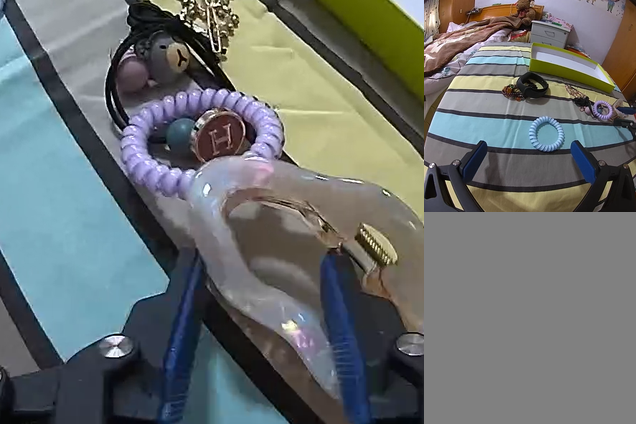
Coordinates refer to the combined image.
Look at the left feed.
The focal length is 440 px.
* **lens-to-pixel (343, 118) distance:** 0.164 metres.
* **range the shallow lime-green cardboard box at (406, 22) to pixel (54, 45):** 0.147 metres.
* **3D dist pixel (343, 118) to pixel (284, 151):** 0.029 metres.
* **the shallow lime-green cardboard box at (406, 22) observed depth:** 0.147 metres.
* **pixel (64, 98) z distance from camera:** 0.163 metres.
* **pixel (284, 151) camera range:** 0.158 metres.
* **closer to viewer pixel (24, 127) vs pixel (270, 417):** Pixel (270, 417).
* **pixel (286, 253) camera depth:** 0.144 metres.
